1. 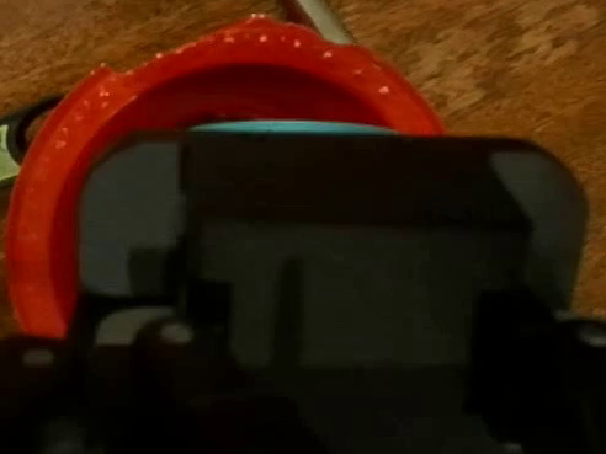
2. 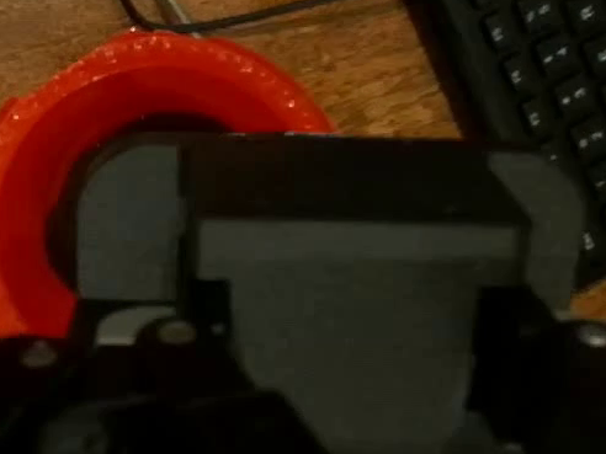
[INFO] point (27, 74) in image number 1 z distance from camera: 0.303 meters
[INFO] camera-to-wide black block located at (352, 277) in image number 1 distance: 0.148 meters
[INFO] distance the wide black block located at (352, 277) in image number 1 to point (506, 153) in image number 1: 0.035 meters
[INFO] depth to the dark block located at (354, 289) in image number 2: 0.149 meters
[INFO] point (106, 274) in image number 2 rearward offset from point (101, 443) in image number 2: 0.043 meters
